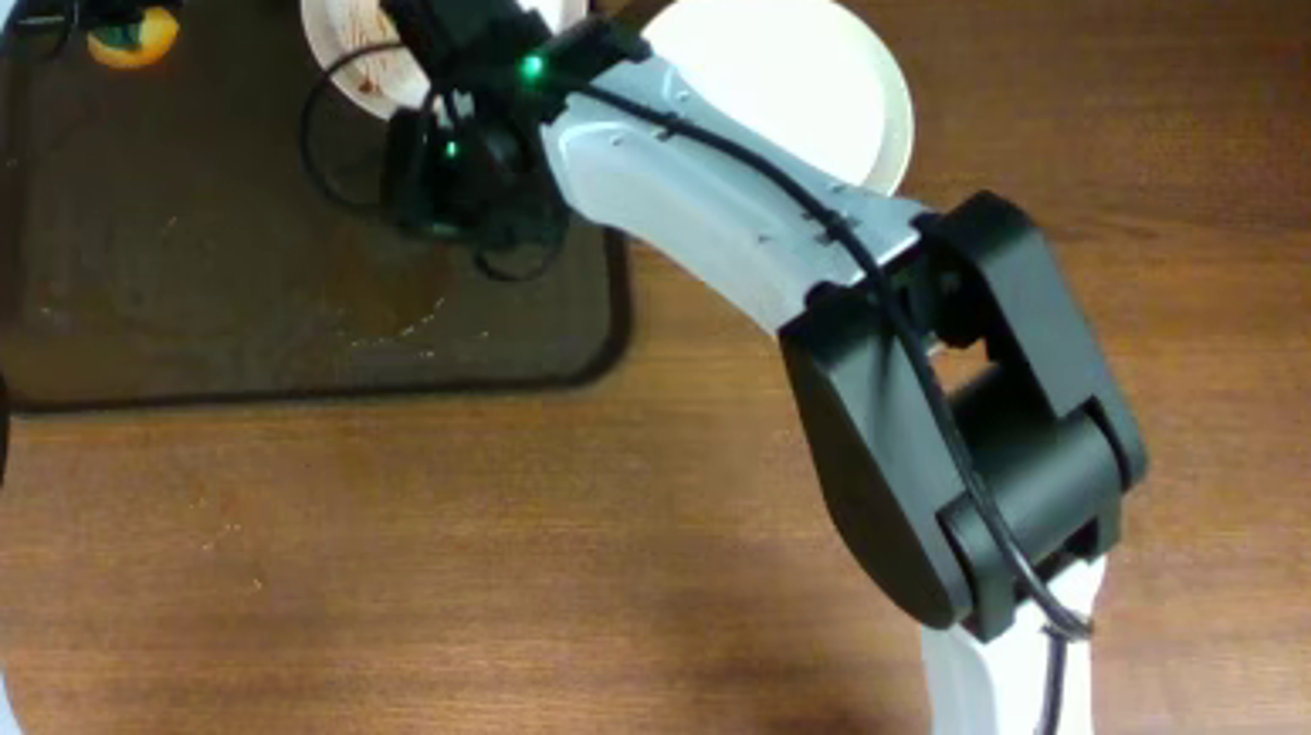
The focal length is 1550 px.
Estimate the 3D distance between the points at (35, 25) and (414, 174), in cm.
21.5
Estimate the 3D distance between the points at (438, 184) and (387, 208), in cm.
3.0
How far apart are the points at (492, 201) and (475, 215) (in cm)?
2.7
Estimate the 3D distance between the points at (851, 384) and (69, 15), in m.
0.467
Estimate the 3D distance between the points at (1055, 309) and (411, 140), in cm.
40.2
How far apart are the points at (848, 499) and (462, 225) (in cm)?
33.8
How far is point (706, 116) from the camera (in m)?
0.618
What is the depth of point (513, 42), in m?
0.738
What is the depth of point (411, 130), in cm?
84.6
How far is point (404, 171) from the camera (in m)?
0.839
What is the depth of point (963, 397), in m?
0.542
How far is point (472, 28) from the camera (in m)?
0.736
